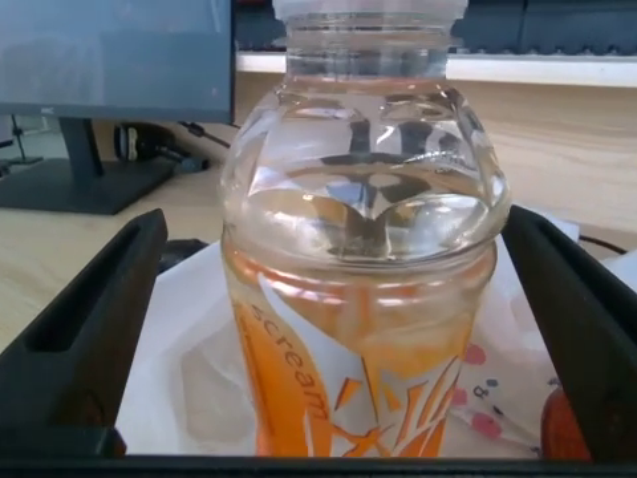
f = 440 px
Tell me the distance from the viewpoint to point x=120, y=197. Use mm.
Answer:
583 millimetres.
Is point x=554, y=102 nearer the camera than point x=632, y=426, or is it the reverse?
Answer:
Point x=632, y=426.
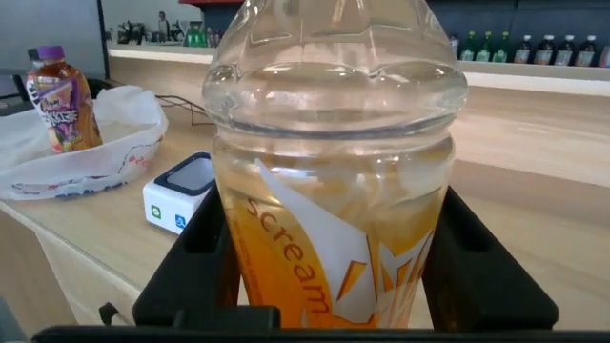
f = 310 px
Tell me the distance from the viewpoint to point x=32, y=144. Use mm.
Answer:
654 millimetres.
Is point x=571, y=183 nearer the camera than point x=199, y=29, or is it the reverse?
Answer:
Point x=571, y=183.
